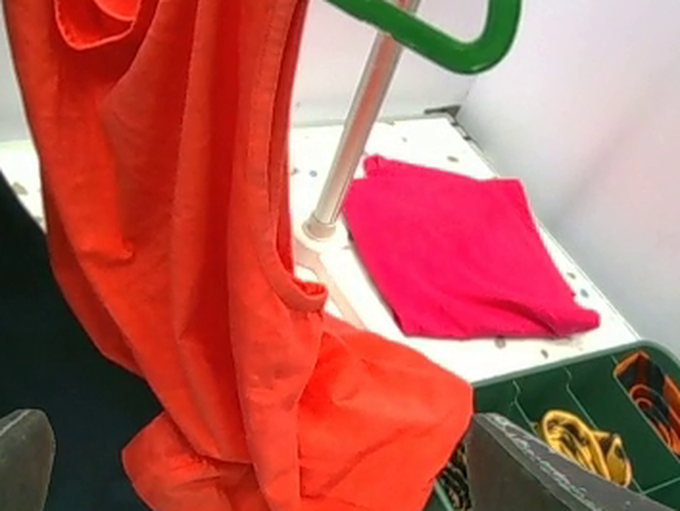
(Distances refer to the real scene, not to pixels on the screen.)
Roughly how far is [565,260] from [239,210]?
0.595m

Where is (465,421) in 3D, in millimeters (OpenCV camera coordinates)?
(87, 115, 517)

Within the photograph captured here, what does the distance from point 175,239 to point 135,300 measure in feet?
0.245

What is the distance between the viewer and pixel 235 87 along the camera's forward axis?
0.350m

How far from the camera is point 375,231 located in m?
0.779

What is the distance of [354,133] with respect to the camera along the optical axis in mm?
639

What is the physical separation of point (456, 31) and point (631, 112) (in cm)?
23.4

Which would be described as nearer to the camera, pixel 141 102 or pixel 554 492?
pixel 554 492

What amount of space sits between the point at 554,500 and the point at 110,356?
460 mm

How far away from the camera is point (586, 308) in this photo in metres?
0.775

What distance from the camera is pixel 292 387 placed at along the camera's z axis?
0.439 metres

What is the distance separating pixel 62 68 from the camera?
1.343 ft

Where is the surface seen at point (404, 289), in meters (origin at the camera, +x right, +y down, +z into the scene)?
(0.061, 0.033, 0.731)

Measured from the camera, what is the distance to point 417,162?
91.8 cm

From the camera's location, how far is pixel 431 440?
498 mm

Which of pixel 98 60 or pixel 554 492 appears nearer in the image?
pixel 554 492

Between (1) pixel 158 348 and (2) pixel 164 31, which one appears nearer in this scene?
(2) pixel 164 31

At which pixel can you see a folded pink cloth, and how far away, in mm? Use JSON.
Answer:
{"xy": [450, 244], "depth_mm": 804}
